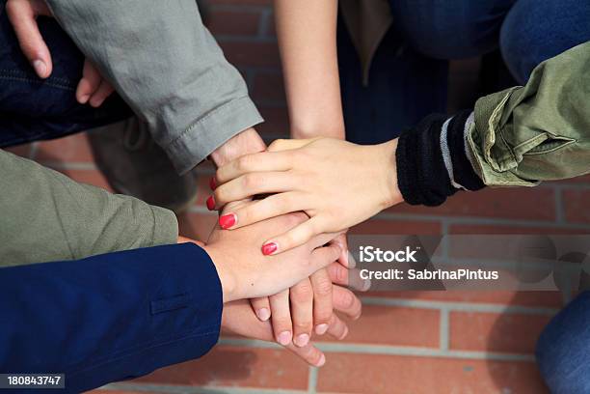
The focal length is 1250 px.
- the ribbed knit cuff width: 3.1in.
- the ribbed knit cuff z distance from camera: 43.3in.
